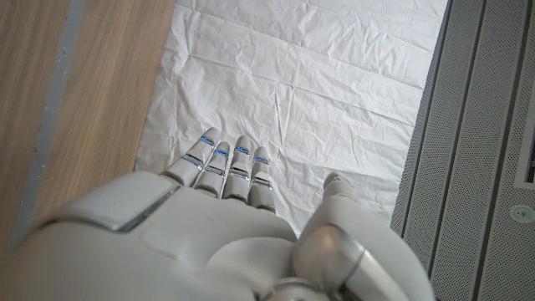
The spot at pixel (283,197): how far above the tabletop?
40.2 cm

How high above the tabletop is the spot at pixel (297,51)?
33.8 cm

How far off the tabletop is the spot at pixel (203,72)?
10.3 cm

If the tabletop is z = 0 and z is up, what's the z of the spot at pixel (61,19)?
0.0 cm

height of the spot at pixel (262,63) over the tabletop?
24.6 cm

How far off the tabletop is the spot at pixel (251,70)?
22.2 cm

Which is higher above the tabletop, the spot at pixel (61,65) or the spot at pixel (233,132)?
the spot at pixel (233,132)

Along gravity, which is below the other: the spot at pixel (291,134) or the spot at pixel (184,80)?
the spot at pixel (184,80)

